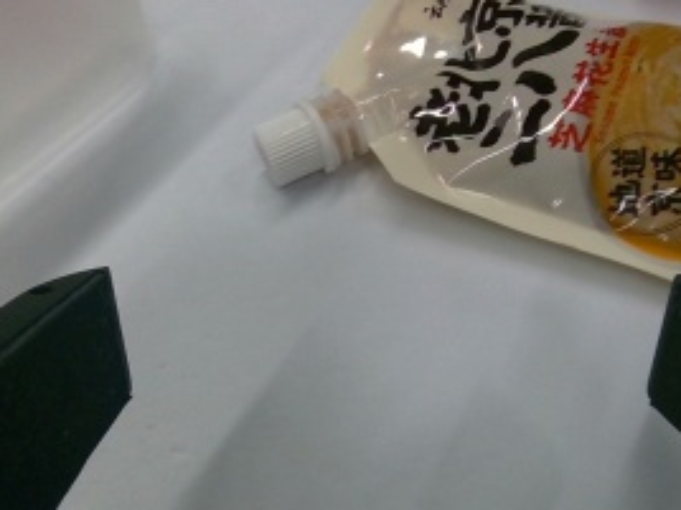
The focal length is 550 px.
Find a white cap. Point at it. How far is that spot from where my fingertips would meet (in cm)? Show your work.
Where the fingertips would meet: pixel (400, 314), depth ~ 11.2 cm
White cap: pixel (296, 145), depth ~ 14.4 cm
Ahead = object depth - fingertip depth = 14.4 - 11.2 = 3.2 cm
Right of the fingertips ~ -2.4 cm
Down from the fingertips ~ -4.3 cm
Total distance = sqrt(ahead**2 + right**2 + down**2) = sqrt(3.2**2 + (-2.4)**2 + (-4.3)**2) = 5.9 cm
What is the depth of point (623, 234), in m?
0.13
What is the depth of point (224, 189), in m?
0.16
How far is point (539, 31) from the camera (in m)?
0.15
